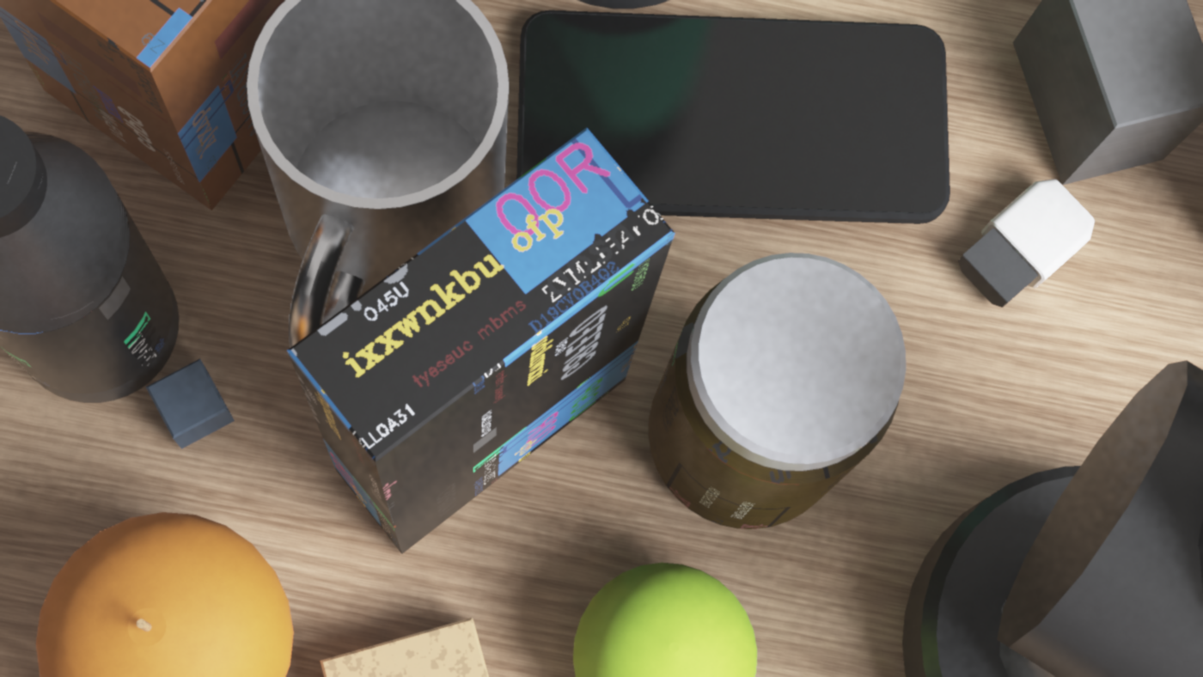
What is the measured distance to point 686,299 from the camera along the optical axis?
650 mm

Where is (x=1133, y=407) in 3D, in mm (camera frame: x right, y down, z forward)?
(140, 18, 505)

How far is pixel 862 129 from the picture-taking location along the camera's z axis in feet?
2.166

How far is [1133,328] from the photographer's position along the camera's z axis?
25.89 inches

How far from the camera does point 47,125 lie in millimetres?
651

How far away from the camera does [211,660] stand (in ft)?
1.797

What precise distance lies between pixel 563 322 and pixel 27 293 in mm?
150

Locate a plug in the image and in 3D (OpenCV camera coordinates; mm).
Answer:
[1027,241], at (143, -33, 646)

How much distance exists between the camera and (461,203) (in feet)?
1.850

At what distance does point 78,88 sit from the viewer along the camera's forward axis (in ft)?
2.003

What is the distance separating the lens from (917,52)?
668 mm

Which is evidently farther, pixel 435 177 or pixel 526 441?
pixel 435 177

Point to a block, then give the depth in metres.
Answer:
(190, 404), 0.611 metres

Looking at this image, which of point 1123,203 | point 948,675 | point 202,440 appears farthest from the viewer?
point 1123,203

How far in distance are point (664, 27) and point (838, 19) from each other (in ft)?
0.209

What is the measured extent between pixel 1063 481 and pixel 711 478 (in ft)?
0.395

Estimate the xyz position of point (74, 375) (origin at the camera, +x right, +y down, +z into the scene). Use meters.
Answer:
(-0.162, 0.012, 0.590)

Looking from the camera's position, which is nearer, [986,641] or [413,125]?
[986,641]

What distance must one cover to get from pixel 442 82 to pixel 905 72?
162 mm
